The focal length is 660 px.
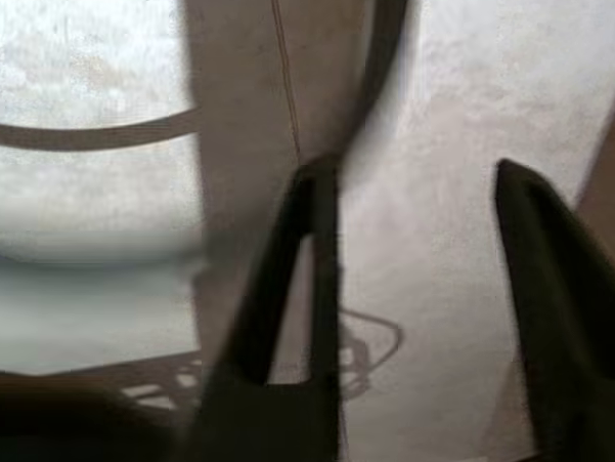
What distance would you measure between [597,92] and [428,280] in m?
0.192

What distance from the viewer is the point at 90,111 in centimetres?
30.5

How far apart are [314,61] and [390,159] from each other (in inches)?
3.37

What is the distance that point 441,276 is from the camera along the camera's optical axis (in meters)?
0.476

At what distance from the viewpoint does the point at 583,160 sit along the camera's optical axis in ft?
1.248

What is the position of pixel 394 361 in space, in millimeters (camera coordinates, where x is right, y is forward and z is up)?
(78, 590, -115)

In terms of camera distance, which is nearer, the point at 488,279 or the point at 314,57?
the point at 314,57

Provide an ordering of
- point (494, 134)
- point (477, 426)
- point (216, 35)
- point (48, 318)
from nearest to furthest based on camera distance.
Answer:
point (216, 35) < point (494, 134) < point (48, 318) < point (477, 426)

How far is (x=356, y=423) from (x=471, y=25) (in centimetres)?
51.5

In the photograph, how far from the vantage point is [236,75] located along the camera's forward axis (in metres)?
0.297

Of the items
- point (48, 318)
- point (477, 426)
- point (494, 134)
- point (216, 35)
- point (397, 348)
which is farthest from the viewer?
point (477, 426)

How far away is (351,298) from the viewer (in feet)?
1.588

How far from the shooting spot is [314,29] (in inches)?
11.01

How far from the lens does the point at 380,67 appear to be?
30.2 cm

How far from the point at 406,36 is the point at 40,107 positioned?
0.165 metres

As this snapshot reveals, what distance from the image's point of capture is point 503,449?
872 mm

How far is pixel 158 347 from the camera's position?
1.680ft

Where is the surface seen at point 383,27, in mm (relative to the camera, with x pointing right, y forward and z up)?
(33, 283, 89)

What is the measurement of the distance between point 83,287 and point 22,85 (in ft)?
0.554

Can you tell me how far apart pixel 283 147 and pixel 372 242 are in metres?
0.114

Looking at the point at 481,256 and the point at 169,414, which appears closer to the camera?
the point at 481,256

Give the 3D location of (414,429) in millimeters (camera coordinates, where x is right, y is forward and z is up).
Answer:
(123, 751, -225)

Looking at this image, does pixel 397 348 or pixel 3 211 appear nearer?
pixel 3 211
